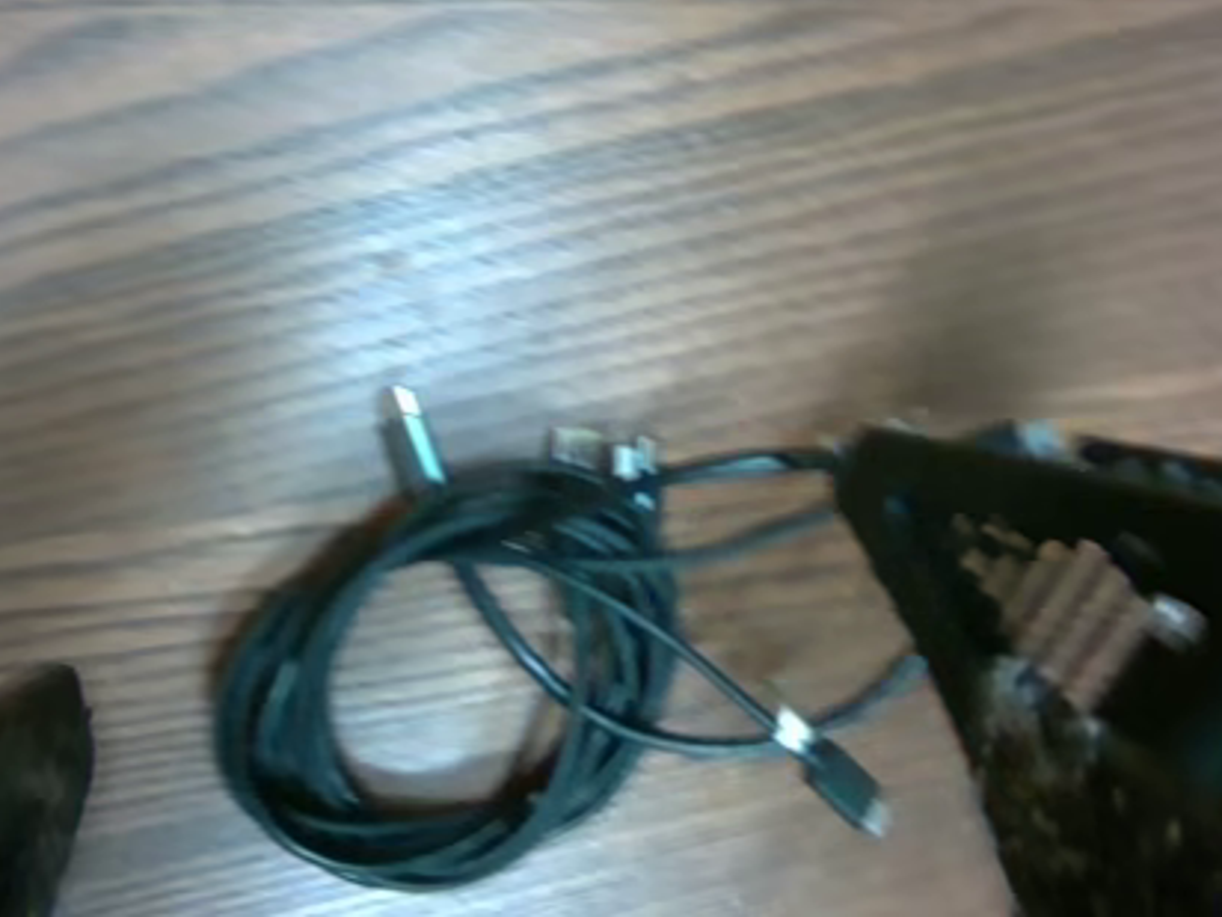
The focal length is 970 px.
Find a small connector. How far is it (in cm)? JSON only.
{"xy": [413, 452], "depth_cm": 24.0}
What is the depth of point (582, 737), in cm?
24.5
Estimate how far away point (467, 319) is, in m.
0.247
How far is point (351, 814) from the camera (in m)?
0.238
